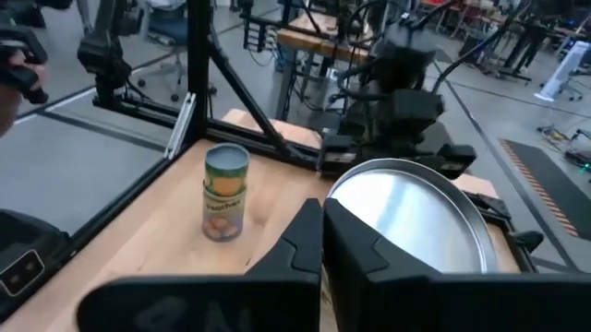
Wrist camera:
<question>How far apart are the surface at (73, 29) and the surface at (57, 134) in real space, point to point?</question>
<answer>Measured in 3D, the distance from the surface at (73, 29) to the surface at (57, 134) is 8.4ft.</answer>
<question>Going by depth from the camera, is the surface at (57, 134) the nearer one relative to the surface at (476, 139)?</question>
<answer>yes</answer>
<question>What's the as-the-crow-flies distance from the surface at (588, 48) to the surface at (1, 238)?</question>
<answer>Measured point to point, the surface at (588, 48) and the surface at (1, 238) are 21.3ft apart.</answer>
